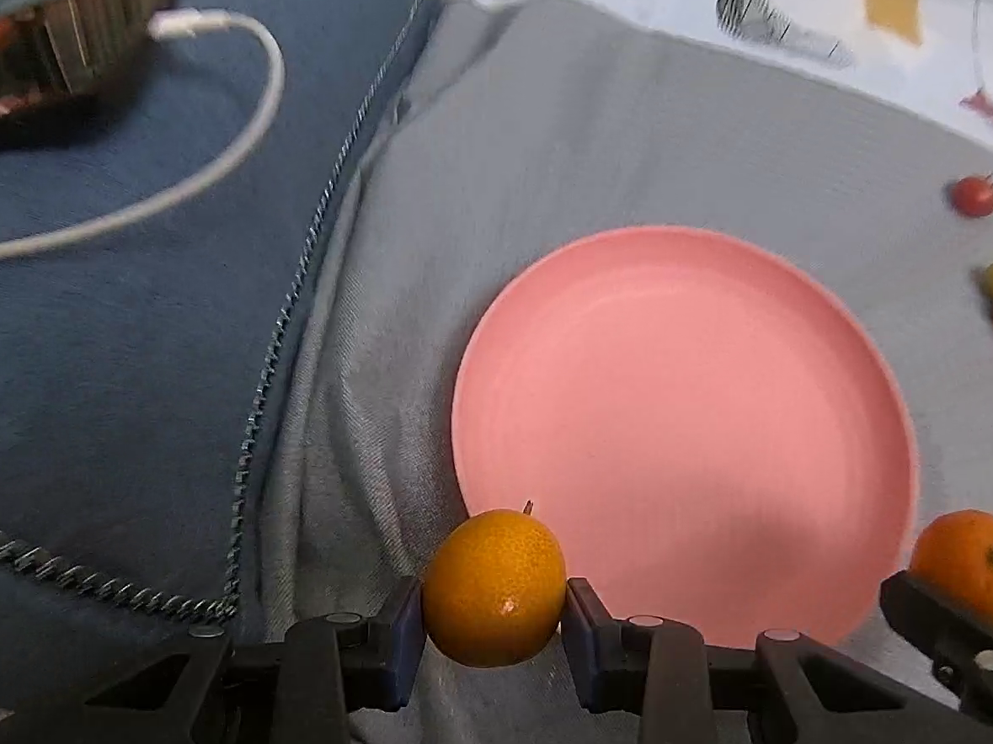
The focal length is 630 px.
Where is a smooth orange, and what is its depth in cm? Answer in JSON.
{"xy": [497, 575], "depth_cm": 13.4}
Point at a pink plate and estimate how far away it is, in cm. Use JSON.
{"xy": [689, 407], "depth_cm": 25.6}
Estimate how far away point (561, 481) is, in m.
0.24
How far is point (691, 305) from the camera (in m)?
0.27
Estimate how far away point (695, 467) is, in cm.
24.7
